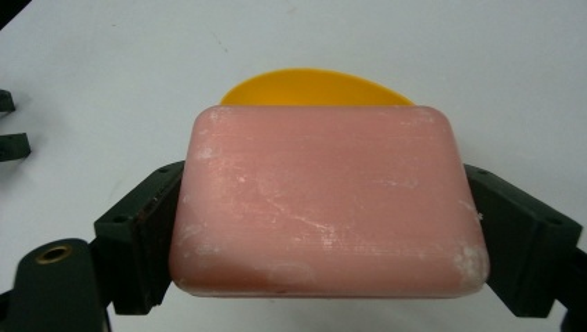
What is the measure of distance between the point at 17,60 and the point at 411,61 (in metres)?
0.438

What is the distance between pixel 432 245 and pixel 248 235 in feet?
0.127

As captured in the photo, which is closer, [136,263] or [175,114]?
[136,263]

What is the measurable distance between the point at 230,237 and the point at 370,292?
3.1 cm

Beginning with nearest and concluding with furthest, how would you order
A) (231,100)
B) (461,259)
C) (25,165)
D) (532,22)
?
(461,259), (231,100), (532,22), (25,165)

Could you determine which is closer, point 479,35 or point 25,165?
point 479,35

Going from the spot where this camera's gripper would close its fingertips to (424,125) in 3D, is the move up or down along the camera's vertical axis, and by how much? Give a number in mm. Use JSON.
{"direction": "up", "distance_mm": 17}

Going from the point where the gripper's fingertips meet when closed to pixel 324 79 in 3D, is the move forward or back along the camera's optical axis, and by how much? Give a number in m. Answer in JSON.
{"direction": "forward", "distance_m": 0.057}

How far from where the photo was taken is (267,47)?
26.5cm

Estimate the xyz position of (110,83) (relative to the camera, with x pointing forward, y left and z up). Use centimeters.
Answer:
(29.7, 18.2, 8.2)

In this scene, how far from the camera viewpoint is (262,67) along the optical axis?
257mm

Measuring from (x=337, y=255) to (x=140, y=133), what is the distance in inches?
9.75

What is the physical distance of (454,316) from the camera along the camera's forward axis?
155 mm

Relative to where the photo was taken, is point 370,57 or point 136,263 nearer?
point 136,263

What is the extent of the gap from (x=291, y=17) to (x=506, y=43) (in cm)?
17.2

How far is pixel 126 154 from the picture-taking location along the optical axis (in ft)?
0.834

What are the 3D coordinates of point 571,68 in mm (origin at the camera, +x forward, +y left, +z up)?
(194, -180, 63)

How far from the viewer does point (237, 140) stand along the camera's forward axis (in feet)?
0.250

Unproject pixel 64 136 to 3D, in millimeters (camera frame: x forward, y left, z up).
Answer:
(283, 217, 28)

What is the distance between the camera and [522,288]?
67mm

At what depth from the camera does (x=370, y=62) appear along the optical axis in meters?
0.232

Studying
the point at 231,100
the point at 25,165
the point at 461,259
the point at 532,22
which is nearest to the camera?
the point at 461,259

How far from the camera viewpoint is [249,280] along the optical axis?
62 mm

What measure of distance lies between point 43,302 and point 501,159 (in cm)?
21.4

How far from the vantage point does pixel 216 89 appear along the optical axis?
0.259 m

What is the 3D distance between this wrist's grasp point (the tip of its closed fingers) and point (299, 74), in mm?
85

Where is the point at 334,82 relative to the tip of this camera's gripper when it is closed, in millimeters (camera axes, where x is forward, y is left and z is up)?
(56, -14, 53)
